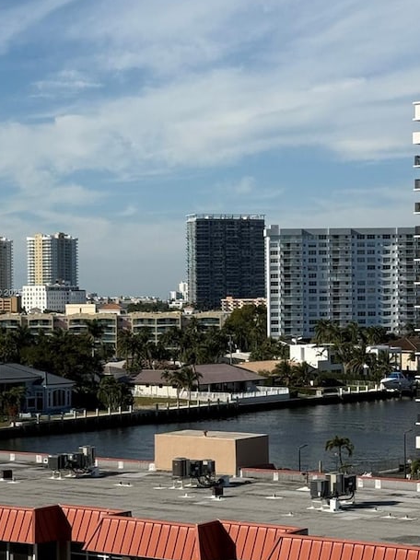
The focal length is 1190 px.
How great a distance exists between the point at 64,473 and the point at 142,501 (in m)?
6.34

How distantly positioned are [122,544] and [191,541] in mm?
1759

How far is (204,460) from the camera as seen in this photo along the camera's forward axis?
3669cm

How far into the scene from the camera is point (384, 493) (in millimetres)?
34833

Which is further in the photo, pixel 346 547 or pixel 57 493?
pixel 57 493

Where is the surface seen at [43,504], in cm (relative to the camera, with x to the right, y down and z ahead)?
(-453, 611, 3236)

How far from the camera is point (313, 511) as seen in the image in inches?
1231

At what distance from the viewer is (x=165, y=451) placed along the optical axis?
1584 inches

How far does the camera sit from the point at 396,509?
3185 centimetres

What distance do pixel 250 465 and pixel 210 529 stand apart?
1308cm

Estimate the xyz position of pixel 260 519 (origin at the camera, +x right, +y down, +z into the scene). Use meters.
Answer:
(1.27, 6.04, 30.07)

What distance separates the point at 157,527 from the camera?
2615cm

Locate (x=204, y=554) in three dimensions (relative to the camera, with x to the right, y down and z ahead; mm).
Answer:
(-129, 5915, 25670)

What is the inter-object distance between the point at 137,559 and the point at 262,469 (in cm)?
1221

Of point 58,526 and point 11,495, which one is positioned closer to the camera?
point 58,526

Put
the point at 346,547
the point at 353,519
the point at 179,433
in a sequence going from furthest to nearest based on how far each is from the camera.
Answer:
the point at 179,433 > the point at 353,519 > the point at 346,547

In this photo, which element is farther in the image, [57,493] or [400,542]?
[57,493]

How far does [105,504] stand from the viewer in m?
32.4

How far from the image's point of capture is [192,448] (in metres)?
39.3

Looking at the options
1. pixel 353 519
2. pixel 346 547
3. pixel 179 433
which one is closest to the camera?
pixel 346 547

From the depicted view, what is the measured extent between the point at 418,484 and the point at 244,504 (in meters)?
5.73

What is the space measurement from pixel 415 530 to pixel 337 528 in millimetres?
1875

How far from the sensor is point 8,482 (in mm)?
37489
